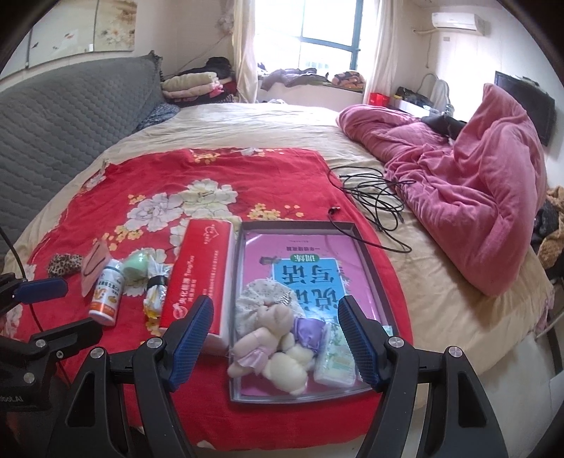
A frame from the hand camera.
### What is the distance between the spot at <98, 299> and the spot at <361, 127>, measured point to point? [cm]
It comes to 109.3cm.

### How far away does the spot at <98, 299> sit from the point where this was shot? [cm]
About 24.3cm.

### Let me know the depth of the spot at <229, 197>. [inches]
The depth is 20.0in.

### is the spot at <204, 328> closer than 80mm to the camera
no

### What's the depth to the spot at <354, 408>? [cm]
About 20.5cm from the camera.

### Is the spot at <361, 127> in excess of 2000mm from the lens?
no

